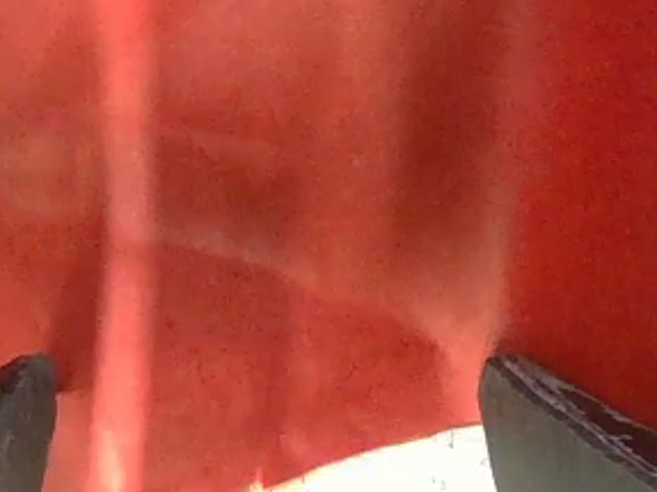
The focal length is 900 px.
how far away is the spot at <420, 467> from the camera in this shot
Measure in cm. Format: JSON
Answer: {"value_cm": 21.3}
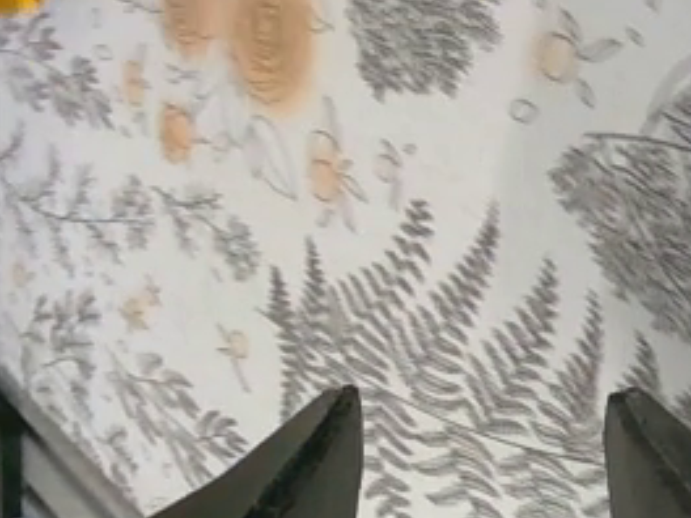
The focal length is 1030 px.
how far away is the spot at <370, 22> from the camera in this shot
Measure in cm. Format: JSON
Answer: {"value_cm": 23.6}
